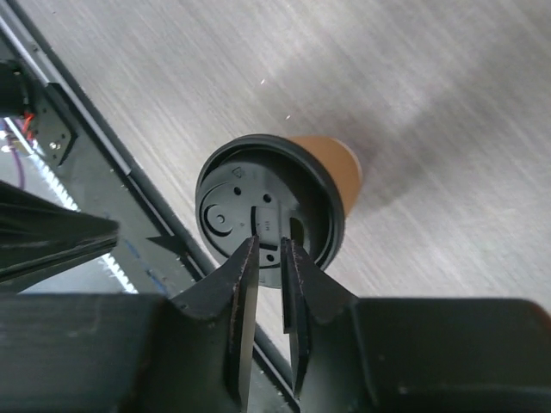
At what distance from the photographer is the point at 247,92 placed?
0.28m

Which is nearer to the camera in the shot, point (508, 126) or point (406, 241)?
point (508, 126)

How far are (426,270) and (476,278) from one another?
3.3 cm

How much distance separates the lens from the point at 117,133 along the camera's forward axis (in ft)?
1.21

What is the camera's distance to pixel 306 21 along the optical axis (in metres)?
0.23

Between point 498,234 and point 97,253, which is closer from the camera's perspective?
point 97,253

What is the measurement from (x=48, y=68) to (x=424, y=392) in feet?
1.64

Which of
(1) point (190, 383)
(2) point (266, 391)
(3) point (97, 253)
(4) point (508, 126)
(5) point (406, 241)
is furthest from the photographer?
(2) point (266, 391)

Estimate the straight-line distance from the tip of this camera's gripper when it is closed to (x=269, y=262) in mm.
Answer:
34

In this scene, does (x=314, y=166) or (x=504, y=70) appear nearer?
(x=314, y=166)

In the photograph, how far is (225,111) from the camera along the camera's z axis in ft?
0.96

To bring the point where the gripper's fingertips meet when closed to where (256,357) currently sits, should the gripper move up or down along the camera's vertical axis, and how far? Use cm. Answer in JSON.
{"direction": "down", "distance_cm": 15.3}

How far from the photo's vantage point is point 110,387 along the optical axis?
1.16 inches

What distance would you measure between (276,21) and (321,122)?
0.08m

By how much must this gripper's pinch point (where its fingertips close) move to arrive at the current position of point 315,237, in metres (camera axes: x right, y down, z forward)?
(0.022, -0.003, 0.018)

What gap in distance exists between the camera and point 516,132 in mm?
198

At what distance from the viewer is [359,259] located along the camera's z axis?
27.5 cm

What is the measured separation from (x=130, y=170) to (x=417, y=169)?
1.026 ft

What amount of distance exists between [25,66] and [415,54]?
17.47 inches

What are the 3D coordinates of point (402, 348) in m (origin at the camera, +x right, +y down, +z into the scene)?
(0.012, 0.013, 0.032)

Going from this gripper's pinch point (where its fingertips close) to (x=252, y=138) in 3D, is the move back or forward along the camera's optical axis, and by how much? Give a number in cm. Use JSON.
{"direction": "forward", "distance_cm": 2.2}

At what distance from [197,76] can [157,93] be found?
0.05 metres

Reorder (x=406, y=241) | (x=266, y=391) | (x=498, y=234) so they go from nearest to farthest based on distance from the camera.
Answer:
(x=498, y=234) → (x=406, y=241) → (x=266, y=391)

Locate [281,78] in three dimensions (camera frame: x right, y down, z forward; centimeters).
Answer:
(0.4, -9.8, 25.7)

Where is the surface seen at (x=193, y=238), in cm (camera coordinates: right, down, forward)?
(-9.3, 3.6, 37.5)

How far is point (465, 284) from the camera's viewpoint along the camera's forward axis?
0.788ft

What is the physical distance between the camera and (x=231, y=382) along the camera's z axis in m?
0.07
